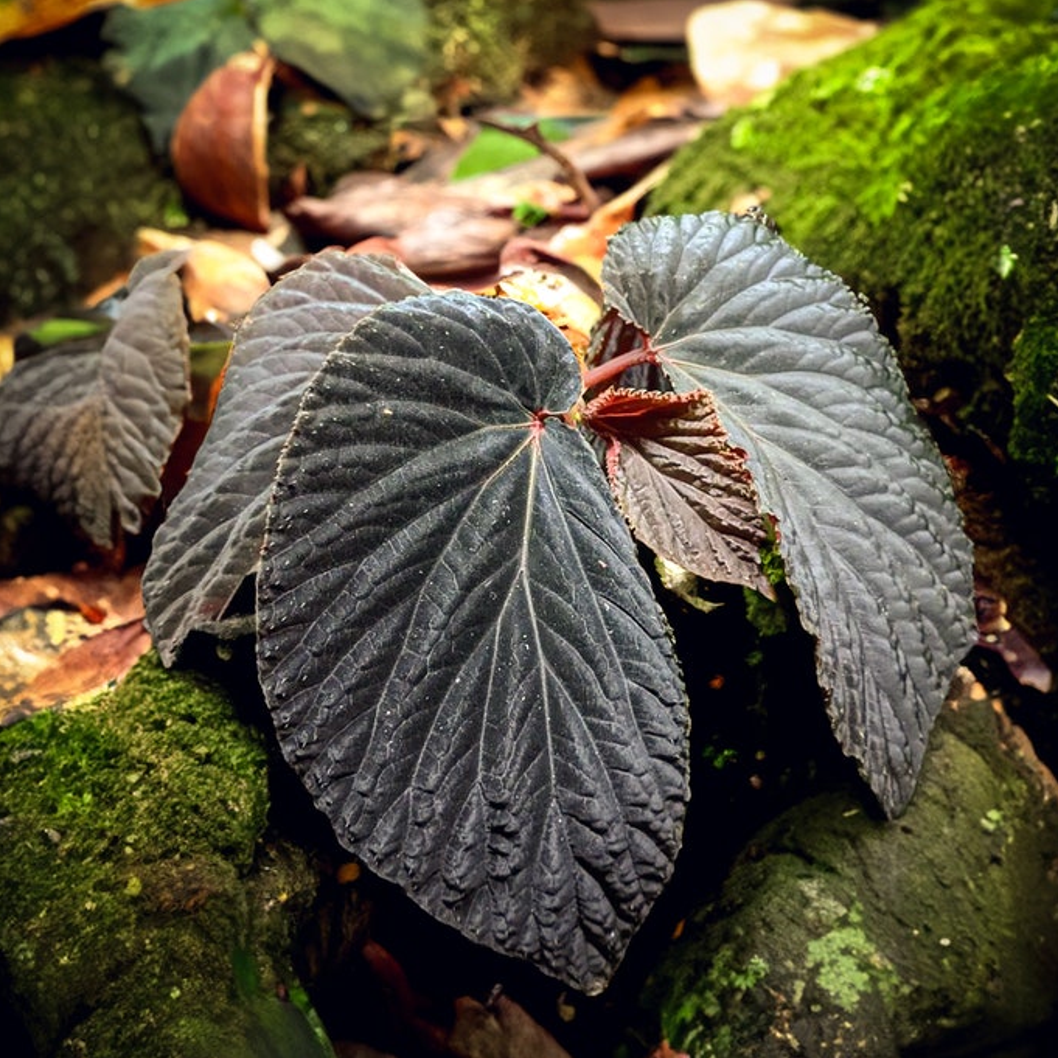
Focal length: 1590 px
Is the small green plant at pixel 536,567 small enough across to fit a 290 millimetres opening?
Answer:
yes
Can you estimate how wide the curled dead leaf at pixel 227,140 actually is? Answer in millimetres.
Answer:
about 31 millimetres
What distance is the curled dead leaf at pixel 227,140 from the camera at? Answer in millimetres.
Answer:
about 517 millimetres
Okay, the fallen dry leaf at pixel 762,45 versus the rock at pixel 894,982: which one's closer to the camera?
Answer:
the rock
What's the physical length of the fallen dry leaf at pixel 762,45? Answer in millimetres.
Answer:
about 66 millimetres
